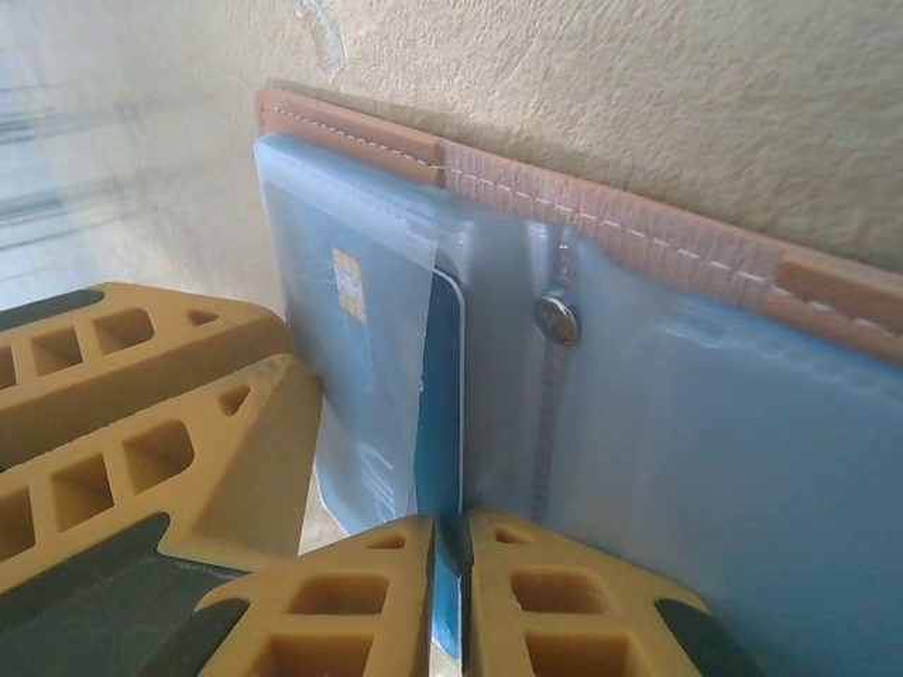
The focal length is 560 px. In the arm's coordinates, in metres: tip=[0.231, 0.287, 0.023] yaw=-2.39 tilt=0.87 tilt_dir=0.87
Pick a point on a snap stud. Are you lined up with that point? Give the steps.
Snap stud: at (558, 319)
Spot straight below the gripper: (452, 535)
Gap right in the picture ≈ 0.012 m
Gap up in the picture ≈ 0.045 m
Picture right, in the arm's axes = (cos(yaw), sin(yaw)) = (cos(-2.39), sin(-2.39)) = (-0.731, -0.683)
Picture up, in the arm's axes = (-sin(yaw), cos(yaw)) = (0.683, -0.731)
Move = gap right × picture right + gap up × picture up = 0.012 × (-0.731, -0.683) + 0.045 × (0.683, -0.731) = (0.022, -0.041) m
Goal = tip + move = (0.231, 0.287) + (0.022, -0.041) = (0.253, 0.246) m
Distance to move = √(0.022² + (-0.041)²) = 0.047 m
Lined up (within 0.02 m)? 0.047 ≥ 0.02, so no
